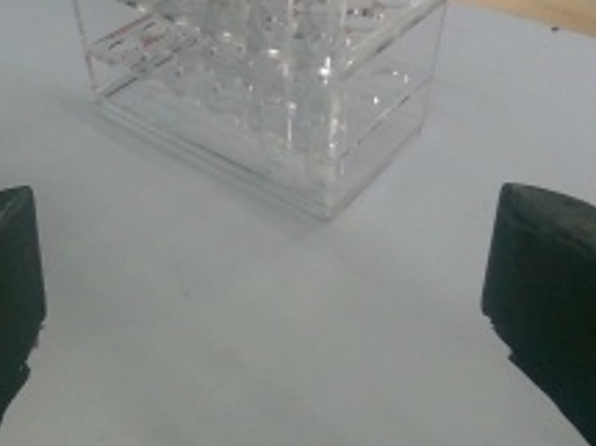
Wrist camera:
the spot at (103, 228)/the spot at (469, 391) closer to camera = spot at (469, 391)
the spot at (467, 59) observed depth (inches) = 14.0
the spot at (212, 264)-the spot at (4, 427) closer to camera = spot at (4, 427)
